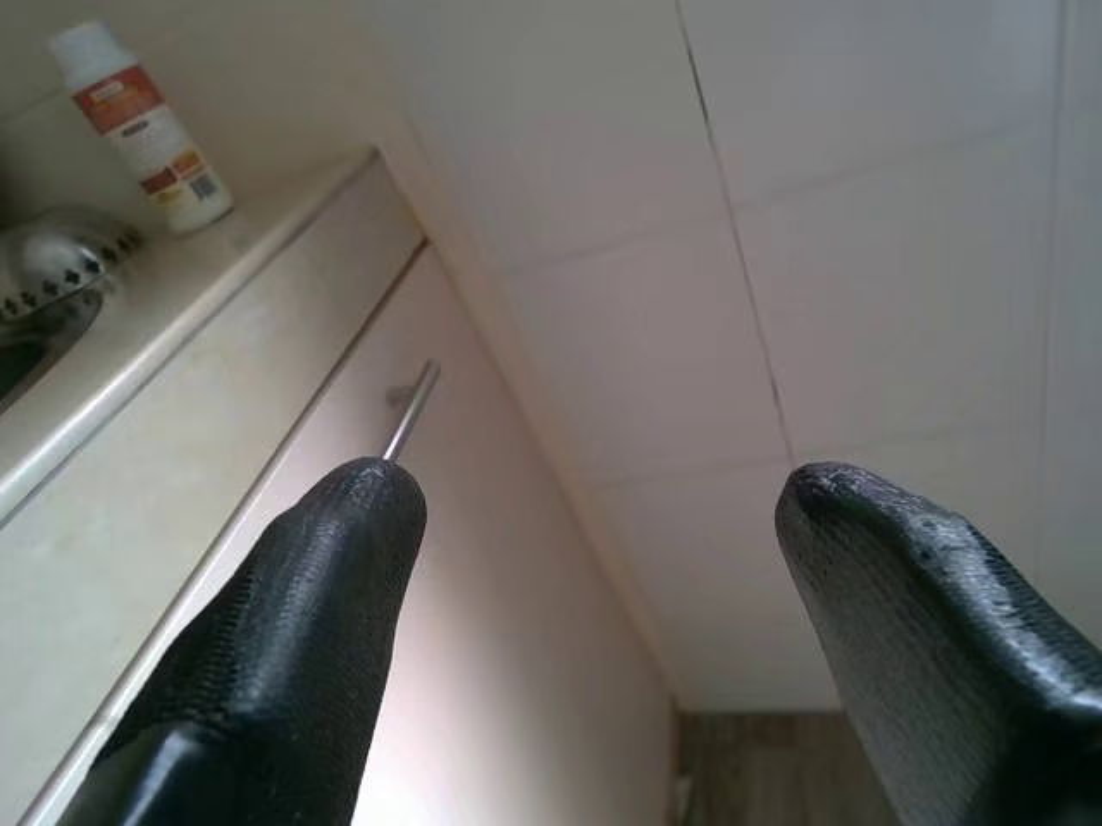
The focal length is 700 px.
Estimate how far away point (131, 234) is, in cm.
54.3
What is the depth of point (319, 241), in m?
0.419
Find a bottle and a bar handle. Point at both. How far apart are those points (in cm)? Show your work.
Bottle: pixel (133, 123), depth ≈ 45.1 cm
Bar handle: pixel (408, 408), depth ≈ 44.1 cm
Gap across the image ≈ 26.0 cm
Depth gap = 45.1 − 44.1 = 1.0 cm
Straight-line distance = √(gap across the image² + depth gap²) = √(26.0² + 1.0²) = 26.0 cm
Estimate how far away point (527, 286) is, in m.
0.560
